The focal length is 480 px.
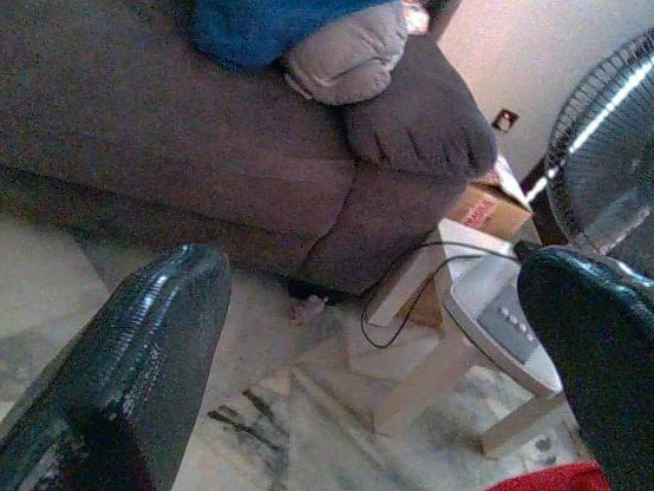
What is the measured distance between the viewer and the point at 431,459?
3.304 feet

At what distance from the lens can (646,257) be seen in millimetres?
612

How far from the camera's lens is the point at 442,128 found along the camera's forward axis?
0.83 m

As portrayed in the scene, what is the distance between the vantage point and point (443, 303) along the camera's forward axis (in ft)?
2.68

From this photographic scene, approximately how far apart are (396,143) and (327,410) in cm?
55.4

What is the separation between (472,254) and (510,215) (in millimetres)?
192

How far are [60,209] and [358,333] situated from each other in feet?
2.25

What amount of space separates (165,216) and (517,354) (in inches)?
26.51

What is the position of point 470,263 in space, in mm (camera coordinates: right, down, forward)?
(276, 34, 909)

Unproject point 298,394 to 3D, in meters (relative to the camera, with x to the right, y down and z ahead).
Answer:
(-0.058, 0.303, 0.983)

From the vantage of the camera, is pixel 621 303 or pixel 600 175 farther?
pixel 600 175

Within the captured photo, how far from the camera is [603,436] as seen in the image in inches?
2.99

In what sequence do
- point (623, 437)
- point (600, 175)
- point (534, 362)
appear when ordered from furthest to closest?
point (534, 362) > point (600, 175) > point (623, 437)

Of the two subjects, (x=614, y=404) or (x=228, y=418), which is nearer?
(x=614, y=404)

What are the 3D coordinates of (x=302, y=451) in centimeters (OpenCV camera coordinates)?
(-4.5, 38.8, 91.0)

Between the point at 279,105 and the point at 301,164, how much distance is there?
11.4cm

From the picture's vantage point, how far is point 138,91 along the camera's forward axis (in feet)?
2.45

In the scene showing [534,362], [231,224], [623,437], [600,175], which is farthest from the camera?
[231,224]

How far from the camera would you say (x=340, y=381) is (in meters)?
1.05

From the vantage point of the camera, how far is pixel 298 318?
1.09 metres

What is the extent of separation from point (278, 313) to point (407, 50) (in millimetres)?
637

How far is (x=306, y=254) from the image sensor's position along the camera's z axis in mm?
1021

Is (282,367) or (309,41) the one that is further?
(282,367)
